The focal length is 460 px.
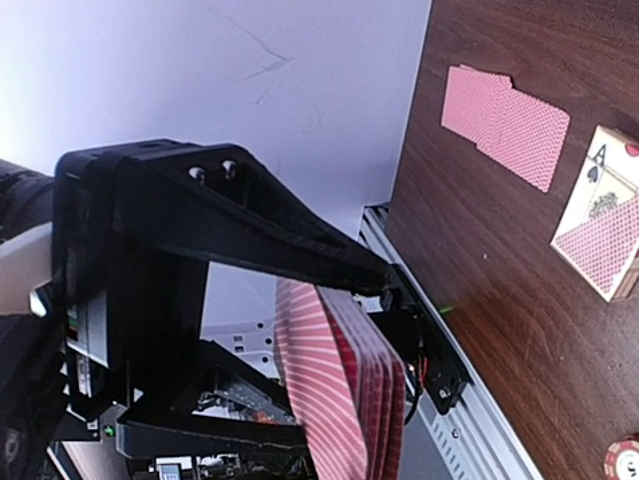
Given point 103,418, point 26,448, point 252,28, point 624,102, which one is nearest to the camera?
point 26,448

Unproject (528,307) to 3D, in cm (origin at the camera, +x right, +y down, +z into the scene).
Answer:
(17.0, 5.4, 34.0)

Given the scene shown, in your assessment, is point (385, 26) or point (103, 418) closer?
point (103, 418)

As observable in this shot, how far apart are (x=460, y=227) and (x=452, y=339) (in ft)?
0.386

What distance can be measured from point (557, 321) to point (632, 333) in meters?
0.072

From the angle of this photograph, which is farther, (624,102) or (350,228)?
(350,228)

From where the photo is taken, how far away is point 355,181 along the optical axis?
0.639m

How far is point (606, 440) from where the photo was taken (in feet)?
0.825

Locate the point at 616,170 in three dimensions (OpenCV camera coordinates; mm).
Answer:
(176, -43, 229)

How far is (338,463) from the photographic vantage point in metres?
0.104

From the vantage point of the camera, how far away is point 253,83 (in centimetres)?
52.3

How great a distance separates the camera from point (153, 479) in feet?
10.518

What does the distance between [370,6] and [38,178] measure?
445 mm

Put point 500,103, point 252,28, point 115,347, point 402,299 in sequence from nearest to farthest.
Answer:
point 115,347 → point 500,103 → point 252,28 → point 402,299

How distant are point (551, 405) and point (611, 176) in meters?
0.186

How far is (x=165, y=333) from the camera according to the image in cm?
17.3

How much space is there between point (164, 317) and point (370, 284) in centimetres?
8.8

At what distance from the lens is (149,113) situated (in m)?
0.514

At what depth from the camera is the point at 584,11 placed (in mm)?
256

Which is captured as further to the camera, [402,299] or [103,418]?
[402,299]

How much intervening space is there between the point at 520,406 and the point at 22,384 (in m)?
0.372

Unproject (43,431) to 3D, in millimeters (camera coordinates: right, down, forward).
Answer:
(-72, 48, 95)

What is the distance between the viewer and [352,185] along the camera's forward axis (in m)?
0.644
